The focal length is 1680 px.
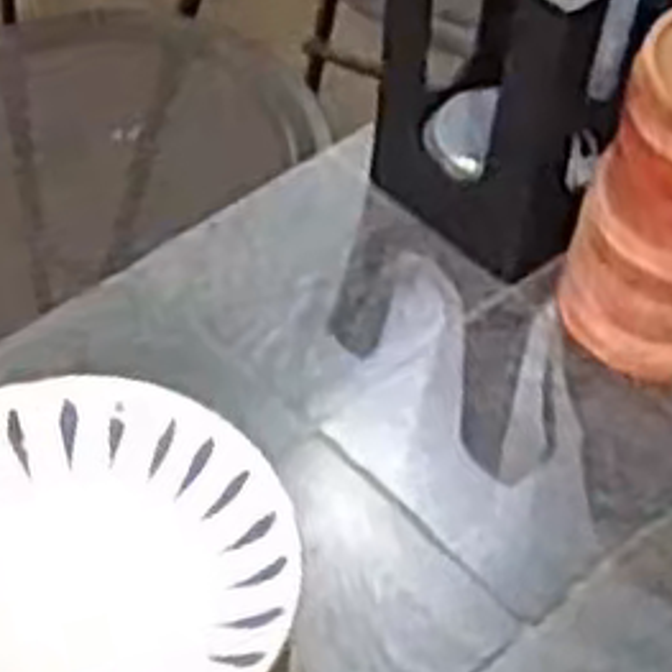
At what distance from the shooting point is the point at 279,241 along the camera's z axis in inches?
38.08

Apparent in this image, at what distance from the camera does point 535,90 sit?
871mm

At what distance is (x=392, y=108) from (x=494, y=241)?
0.339ft

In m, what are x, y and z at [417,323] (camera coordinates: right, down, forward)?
(0.045, -0.007, 0.934)

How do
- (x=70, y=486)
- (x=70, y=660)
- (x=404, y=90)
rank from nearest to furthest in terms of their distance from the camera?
(x=70, y=660), (x=70, y=486), (x=404, y=90)

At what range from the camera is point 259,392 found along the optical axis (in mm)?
898

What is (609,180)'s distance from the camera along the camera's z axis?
85.6 centimetres

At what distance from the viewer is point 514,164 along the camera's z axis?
2.953 ft

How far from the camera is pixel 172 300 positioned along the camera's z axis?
36.89 inches

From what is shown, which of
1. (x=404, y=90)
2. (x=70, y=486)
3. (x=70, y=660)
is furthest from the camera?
(x=404, y=90)

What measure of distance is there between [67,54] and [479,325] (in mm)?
938

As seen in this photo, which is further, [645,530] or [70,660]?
[645,530]

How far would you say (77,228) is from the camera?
1.862 m

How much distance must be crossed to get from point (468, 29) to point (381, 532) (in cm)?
30.6

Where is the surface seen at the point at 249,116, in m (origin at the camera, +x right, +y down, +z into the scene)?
(-0.073, -0.186, 1.409)

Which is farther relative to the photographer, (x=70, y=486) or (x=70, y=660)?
(x=70, y=486)

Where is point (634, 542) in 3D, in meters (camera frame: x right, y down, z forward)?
(0.145, 0.100, 0.846)

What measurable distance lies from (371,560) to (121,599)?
0.420 ft

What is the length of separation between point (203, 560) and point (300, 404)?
0.130m

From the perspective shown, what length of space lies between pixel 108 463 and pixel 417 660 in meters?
0.177

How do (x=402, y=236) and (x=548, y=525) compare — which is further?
(x=402, y=236)

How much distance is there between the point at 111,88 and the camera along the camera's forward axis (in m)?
1.755

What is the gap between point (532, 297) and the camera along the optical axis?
95.2 cm
